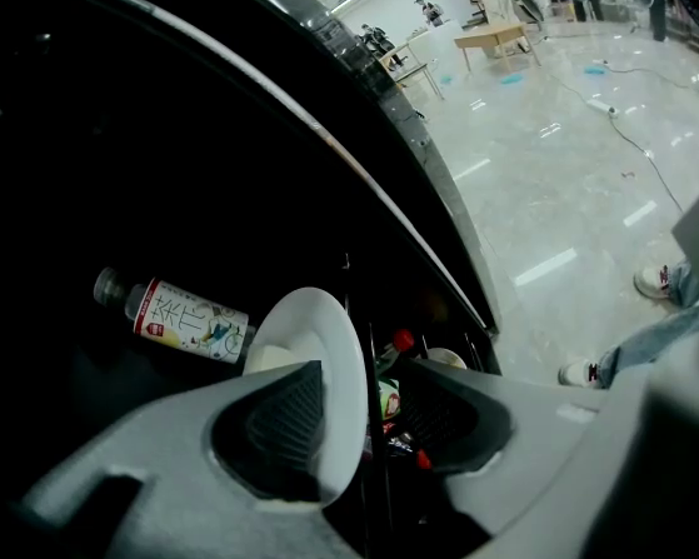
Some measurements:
camera range to the spot at pixel (397,354)	28.3 cm.
the spot at pixel (433,163) vs the spot at pixel (505,201) farther	The spot at pixel (505,201).
distance from camera to the spot at pixel (191,294)	16.8 cm.
